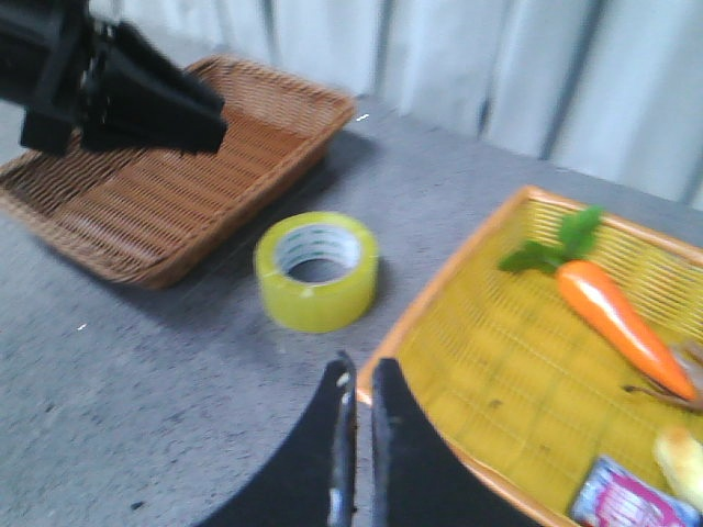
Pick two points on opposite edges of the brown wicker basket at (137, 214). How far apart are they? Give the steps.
Actual size ~ 34.7 cm
Edge pixels: (51, 244), (335, 92)
Size in the image = sqrt((335 - 51)**2 + (244 - 92)**2) = 322 px
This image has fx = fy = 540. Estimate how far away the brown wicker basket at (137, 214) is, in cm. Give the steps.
Depth = focal length * actual size / size in the image = 540 * 34.7 / 322 = 58.2 cm
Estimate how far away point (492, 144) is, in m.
0.69
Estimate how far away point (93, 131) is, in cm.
27.4
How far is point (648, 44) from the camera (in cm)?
53.6
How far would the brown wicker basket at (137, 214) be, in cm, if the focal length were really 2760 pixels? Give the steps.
Depth = focal length * actual size / size in the image = 2760 * 34.7 / 322 = 297.4 cm
